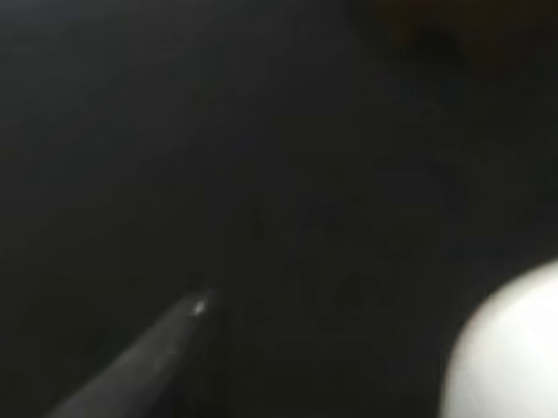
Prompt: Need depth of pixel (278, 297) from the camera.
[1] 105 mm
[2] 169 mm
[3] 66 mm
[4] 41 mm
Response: [2] 169 mm

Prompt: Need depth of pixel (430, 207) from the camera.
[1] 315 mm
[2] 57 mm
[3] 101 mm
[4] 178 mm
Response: [4] 178 mm

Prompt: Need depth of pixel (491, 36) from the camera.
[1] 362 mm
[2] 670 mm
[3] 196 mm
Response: [3] 196 mm

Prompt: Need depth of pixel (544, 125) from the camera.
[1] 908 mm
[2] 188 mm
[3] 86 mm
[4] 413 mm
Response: [2] 188 mm

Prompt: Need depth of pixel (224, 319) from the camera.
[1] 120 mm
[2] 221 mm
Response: [1] 120 mm

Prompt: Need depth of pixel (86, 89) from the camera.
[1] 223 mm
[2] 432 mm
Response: [1] 223 mm

